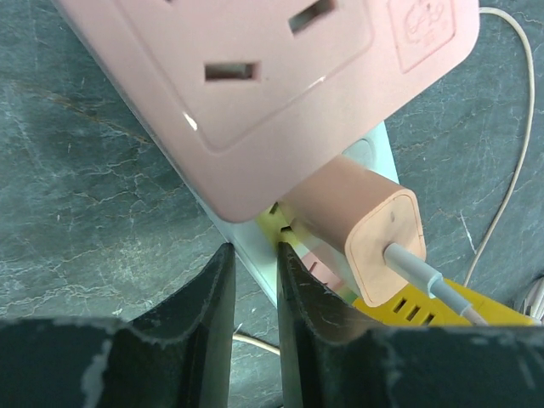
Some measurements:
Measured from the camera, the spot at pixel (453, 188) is 26.2 centimeters away.
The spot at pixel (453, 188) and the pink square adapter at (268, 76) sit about 22.8 centimeters from each other.
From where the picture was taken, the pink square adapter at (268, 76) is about 7.4 centimeters away.
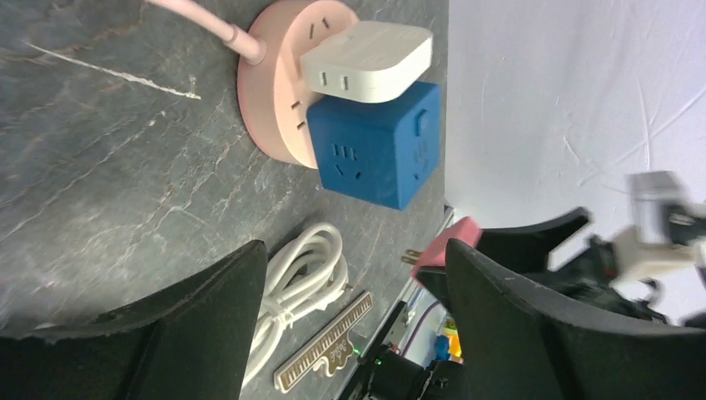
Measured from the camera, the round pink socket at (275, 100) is 18.6 centimeters away.
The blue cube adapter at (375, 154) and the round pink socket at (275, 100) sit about 6.0 centimeters from each other.
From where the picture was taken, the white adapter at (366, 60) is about 17.4 centimeters away.
